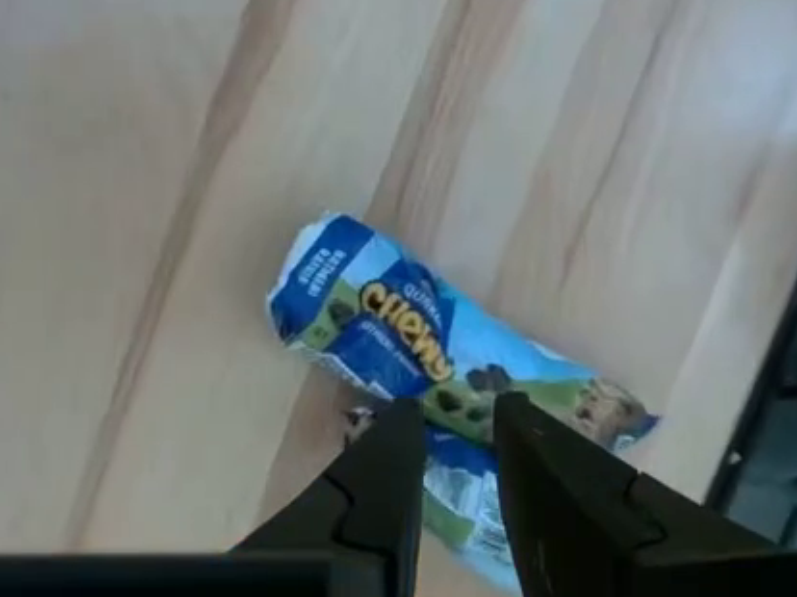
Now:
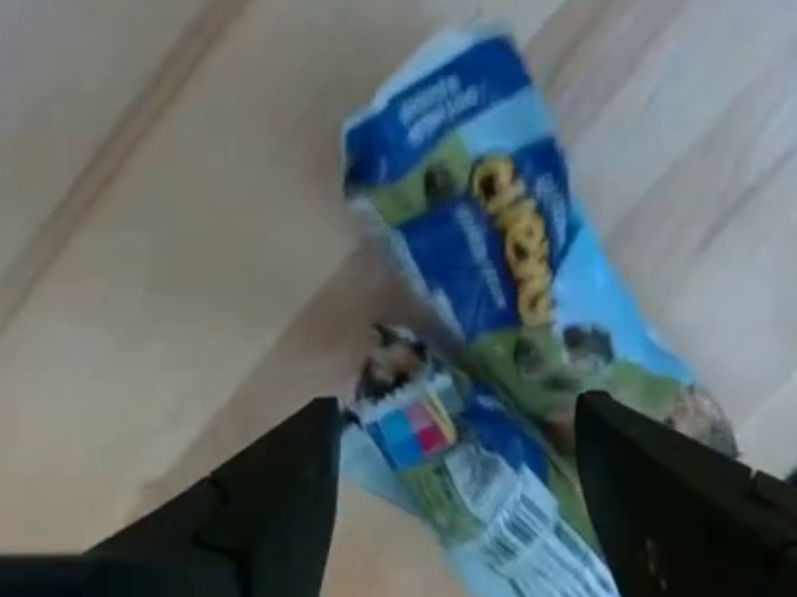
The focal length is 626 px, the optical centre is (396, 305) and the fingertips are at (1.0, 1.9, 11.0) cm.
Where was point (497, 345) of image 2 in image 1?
[425, 401]
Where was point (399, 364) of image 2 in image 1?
[364, 431]
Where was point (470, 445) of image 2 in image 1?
[434, 468]
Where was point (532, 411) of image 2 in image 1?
[469, 436]
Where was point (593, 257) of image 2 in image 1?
[476, 316]
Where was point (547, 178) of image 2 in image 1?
[410, 285]
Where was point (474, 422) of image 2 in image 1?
[433, 452]
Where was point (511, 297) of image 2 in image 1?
[419, 367]
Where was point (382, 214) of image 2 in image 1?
[312, 347]
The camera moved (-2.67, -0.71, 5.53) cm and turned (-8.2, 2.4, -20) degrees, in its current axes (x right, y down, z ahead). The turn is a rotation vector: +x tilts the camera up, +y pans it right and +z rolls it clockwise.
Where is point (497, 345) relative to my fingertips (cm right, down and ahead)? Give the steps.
In image 1: (425, 401)
Lens distortion: small
With the camera's turn undone = (425, 401) rotated by (8.2, -2.4, 20) degrees = (380, 312)
Disparity in x = 380 - 497 = -117 px
Pixels from centre = 380 - 396 = -16 px
Depth = (focal length × move right - pixels from centre × move ahead) / disparity = (626 × (-2.67) - (-16) × 5.53) / (-117) = (-1671.42 - (-88.48)) / (-117) = -1582.94 / (-117) = 13.5 cm
Right of the camera = (x - centre x) × depth / focal length = (497 - 396) × 13.5 / 626 = 2.2 cm
Down from the camera = (y - centre y) × depth / focal length = (345 - 305) × 13.5 / 626 = 0.9 cm
Offset = (right, down, depth) - fingertips = (2.2, 0.9, 13.5) - (1.0, 1.9, 11.0) = (1.2, -1.0, 2.5) cm
Between the fingers? no
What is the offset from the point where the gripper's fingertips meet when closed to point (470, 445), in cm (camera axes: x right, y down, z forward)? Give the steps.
In image 1: (434, 468)
Lens distortion: small
With the camera's turn undone = (434, 468) rotated by (8.2, -2.4, 20) degrees = (366, 375)
Disparity in x = 366 - 470 = -104 px
Pixels from centre = 366 - 396 = -30 px
Depth = (focal length × move right - pixels from centre × move ahead) / disparity = (626 × (-2.67) - (-30) × 5.53) / (-104) = (-1671.42 - (-165.9)) / (-104) = -1505.52 / (-104) = 14.5 cm
Right of the camera = (x - centre x) × depth / focal length = (470 - 396) × 14.5 / 626 = 1.7 cm
Down from the camera = (y - centre y) × depth / focal length = (445 - 305) × 14.5 / 626 = 3.2 cm
Offset = (right, down, depth) - fingertips = (1.7, 3.2, 14.5) - (1.0, 1.9, 11.0) = (0.7, 1.3, 3.5) cm
Between the fingers? no
